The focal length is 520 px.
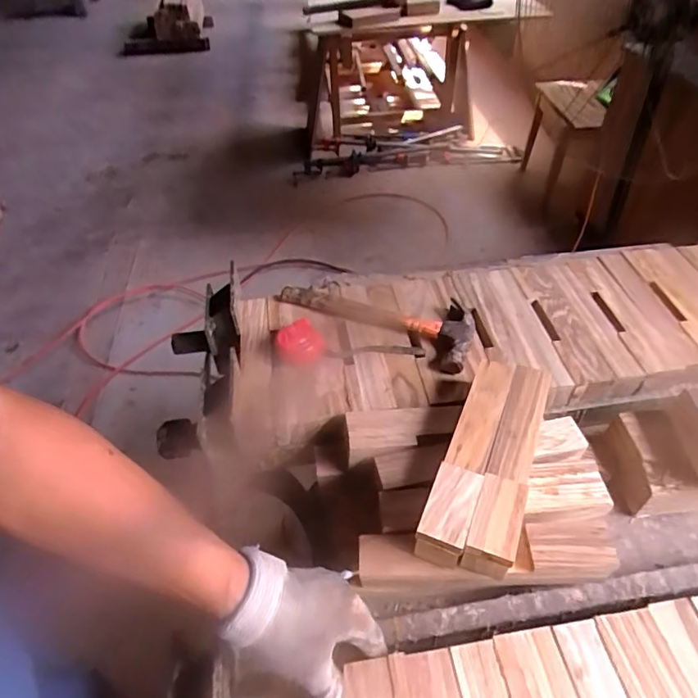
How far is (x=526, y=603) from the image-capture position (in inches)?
21.57

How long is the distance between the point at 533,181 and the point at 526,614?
95.72 inches

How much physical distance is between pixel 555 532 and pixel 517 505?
0.07 m

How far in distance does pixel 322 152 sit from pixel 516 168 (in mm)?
985

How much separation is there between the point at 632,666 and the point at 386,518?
25.5 centimetres

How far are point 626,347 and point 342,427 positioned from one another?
1.351 ft

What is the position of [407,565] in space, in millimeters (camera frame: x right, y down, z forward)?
(60, 223, 538)

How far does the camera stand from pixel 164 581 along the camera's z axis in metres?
0.40

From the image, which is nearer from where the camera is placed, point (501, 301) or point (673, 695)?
point (673, 695)

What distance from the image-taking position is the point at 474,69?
2.39 m

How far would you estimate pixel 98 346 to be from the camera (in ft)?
6.12

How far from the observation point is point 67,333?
1.89 m

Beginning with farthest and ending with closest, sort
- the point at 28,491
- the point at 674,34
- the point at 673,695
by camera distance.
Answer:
the point at 674,34, the point at 673,695, the point at 28,491

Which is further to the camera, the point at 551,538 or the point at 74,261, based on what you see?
the point at 74,261

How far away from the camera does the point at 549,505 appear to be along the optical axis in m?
0.57

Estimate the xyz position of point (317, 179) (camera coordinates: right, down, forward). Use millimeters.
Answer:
(-159, -853, 2630)

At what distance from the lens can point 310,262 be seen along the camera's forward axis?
2.16 metres

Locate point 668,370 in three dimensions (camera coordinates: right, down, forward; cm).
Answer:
(42.5, 2.9, 69.3)

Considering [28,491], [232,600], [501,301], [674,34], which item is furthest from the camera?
[674,34]

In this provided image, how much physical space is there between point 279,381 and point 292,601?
317 mm

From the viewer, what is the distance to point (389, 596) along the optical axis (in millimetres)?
574

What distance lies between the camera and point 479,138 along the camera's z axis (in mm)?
2638

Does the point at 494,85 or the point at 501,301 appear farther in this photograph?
the point at 494,85
